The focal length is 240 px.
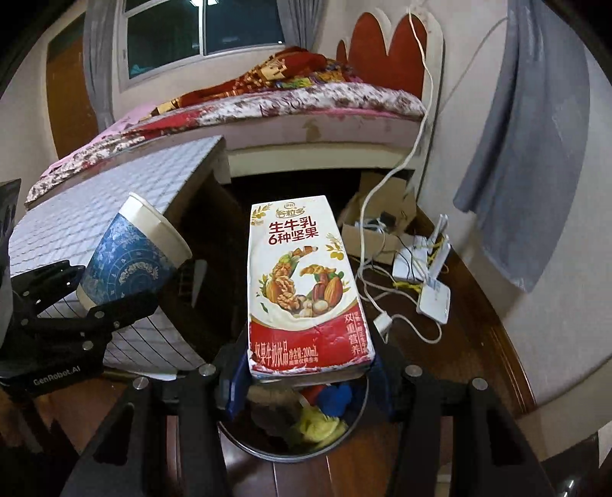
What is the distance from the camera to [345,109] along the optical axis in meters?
0.642

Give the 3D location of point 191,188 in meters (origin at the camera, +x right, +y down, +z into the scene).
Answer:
(-0.192, -0.123, 0.336)

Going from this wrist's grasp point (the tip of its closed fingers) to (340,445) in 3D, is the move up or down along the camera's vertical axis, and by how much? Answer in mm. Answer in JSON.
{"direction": "down", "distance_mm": 198}

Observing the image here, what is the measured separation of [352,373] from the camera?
9.1 cm

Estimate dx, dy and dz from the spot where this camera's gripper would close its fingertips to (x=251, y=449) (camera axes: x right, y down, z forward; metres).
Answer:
(-0.074, 0.202, 0.097)

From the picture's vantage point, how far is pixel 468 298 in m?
0.651

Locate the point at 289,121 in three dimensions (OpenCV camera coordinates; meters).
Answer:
(-0.059, -0.437, 0.629)

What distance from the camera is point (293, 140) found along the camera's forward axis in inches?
26.72

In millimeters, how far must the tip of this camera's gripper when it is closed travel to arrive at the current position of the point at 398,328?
573

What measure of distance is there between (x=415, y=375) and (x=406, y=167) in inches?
36.08

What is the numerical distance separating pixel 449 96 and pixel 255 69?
4.801 feet

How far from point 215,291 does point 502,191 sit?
0.733 metres

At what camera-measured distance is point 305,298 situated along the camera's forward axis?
0.103 metres

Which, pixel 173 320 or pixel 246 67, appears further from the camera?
pixel 246 67

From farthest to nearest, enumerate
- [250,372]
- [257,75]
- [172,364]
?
[257,75]
[172,364]
[250,372]

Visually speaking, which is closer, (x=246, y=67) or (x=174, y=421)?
(x=174, y=421)

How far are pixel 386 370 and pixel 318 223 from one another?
0.086m

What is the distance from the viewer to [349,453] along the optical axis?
0.388 meters

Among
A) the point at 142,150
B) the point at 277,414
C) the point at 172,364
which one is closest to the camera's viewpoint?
the point at 172,364

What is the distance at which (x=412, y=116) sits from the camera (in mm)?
643

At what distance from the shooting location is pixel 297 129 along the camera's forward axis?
652 millimetres

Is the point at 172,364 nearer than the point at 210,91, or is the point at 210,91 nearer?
the point at 172,364

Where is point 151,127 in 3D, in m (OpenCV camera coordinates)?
(-0.519, -0.448, 0.548)

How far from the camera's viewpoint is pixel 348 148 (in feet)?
2.392

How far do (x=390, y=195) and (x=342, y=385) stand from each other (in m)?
0.763

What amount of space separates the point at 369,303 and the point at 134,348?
0.615 meters

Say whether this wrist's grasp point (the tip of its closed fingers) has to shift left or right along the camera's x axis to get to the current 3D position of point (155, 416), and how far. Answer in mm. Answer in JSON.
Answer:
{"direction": "left", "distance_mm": 52}
